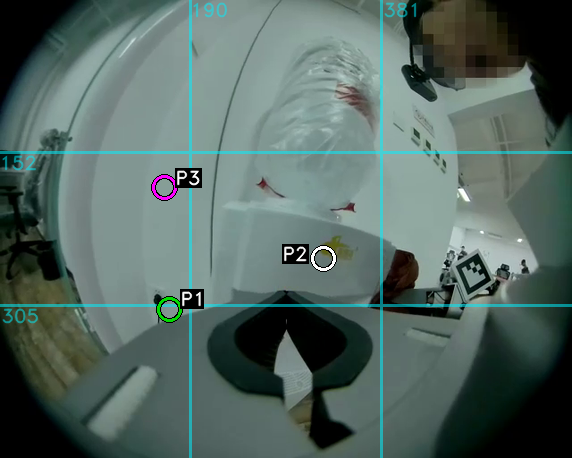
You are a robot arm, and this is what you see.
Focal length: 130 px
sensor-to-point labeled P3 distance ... 36.6 cm
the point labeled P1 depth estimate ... 44.2 cm
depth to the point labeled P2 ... 16.1 cm
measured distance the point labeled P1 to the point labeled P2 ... 72.1 cm
